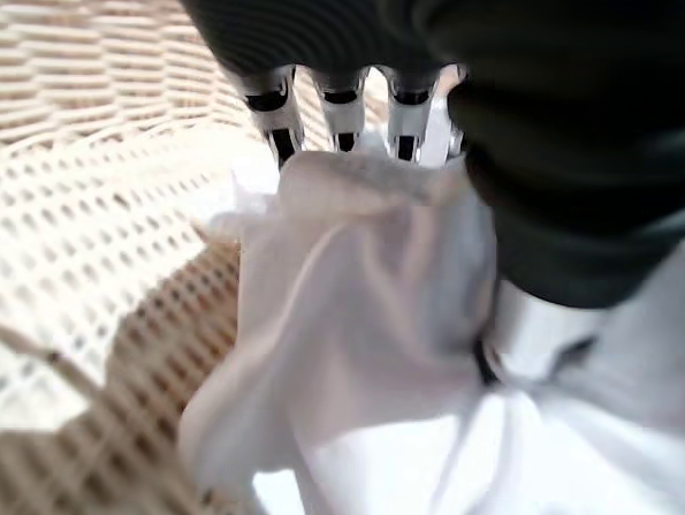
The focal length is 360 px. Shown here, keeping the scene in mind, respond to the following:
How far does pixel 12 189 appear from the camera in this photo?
180mm

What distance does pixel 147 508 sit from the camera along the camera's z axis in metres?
0.12

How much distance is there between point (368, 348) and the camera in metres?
0.09

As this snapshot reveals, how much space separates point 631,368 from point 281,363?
87mm

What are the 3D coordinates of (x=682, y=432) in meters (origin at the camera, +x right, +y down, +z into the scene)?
(0.080, 0.041, 0.079)

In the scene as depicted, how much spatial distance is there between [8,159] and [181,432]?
17.3cm

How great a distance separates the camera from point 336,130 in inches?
6.13

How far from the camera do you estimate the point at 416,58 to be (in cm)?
7.6

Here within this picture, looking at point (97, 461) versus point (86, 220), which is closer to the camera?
point (97, 461)

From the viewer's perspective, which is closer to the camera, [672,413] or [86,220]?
[672,413]

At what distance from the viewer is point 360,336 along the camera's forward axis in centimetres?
9.4

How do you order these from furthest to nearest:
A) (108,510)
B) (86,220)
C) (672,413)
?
(86,220), (108,510), (672,413)

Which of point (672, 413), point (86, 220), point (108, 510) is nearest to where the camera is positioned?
point (672, 413)

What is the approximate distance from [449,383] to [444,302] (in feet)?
0.07

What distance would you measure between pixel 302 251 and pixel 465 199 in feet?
0.18

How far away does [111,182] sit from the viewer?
20.8 centimetres

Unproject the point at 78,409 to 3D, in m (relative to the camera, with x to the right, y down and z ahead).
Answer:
(-0.097, 0.056, 0.134)

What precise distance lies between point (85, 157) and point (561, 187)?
240mm

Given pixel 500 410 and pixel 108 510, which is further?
pixel 108 510

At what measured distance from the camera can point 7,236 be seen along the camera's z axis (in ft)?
0.55

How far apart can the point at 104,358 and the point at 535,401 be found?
161mm

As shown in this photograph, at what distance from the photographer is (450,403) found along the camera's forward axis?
0.288 feet

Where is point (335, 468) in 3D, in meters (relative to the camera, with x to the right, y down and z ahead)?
(-0.002, 0.054, 0.088)
